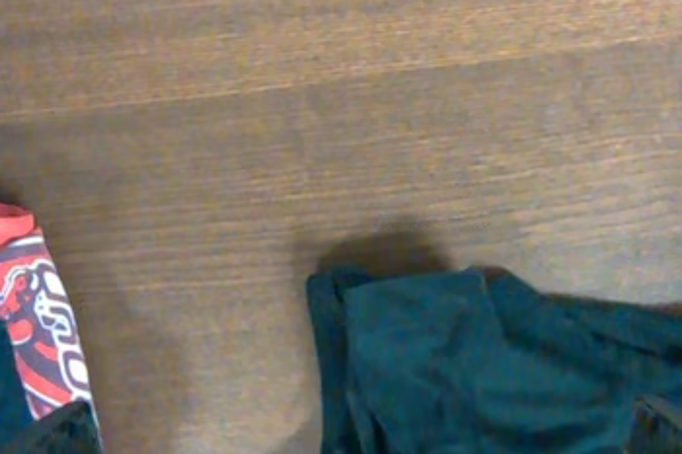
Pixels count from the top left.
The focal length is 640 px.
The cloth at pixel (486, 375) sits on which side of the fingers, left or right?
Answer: right
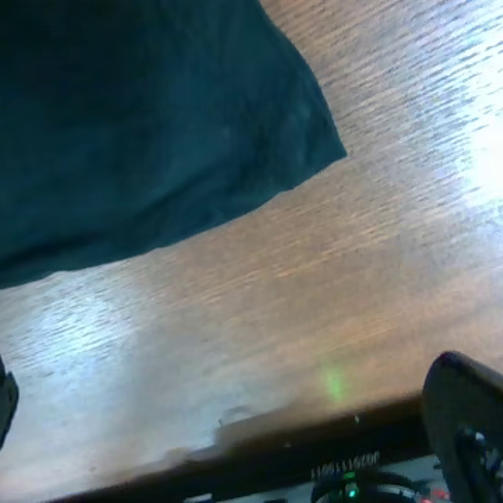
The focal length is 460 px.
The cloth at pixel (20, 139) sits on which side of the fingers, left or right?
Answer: left
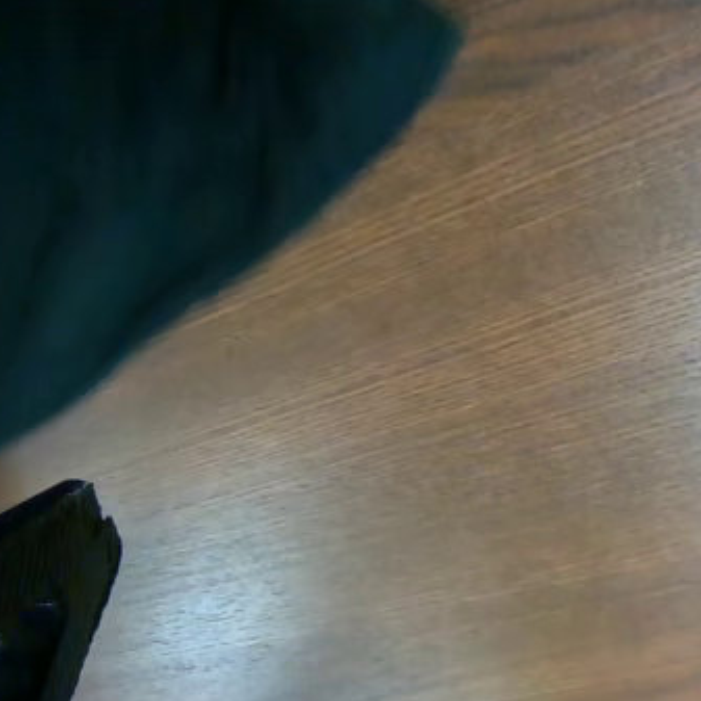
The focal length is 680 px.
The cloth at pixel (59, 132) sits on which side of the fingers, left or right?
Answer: left
